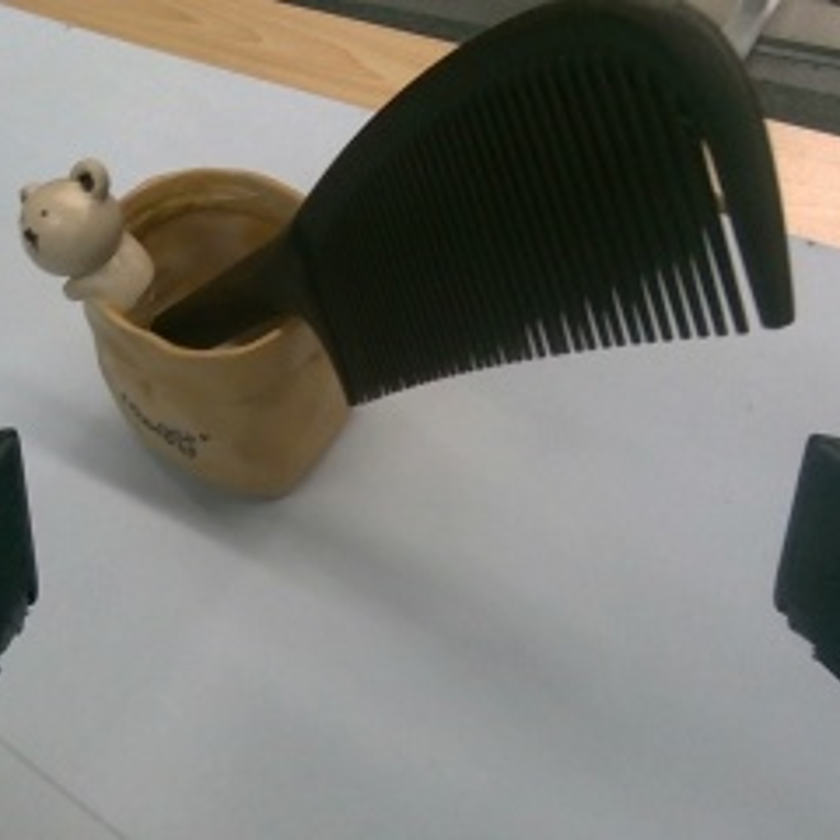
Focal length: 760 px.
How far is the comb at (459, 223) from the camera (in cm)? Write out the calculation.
True size ≈ 5.1 cm
Endpoints: (431, 69), (486, 365)
Size in the image = √((486 − 431)² + (365 − 69)²) = 301 px
Distance = focal length × true size ÷ size in the image = 760 × 5.1 ÷ 301 = 12.9 cm
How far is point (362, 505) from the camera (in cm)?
24.8
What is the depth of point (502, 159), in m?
0.121
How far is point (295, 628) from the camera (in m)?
0.227
